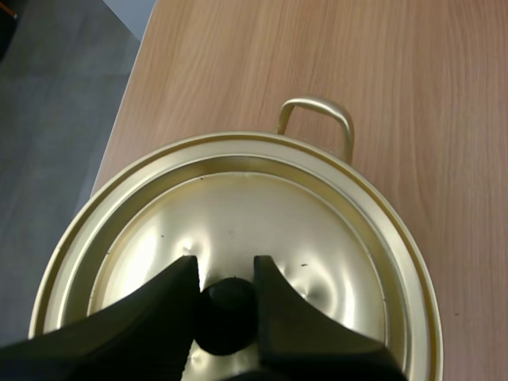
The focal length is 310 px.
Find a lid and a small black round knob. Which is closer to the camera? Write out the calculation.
Lid: pixel (225, 198), depth ≈ 15.0 cm
Small black round knob: pixel (226, 313), depth ≈ 11.2 cm
Depths: 11.2 < 15.0
Answer: small black round knob
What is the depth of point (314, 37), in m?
0.311
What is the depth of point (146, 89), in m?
0.351
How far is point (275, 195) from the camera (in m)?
0.148
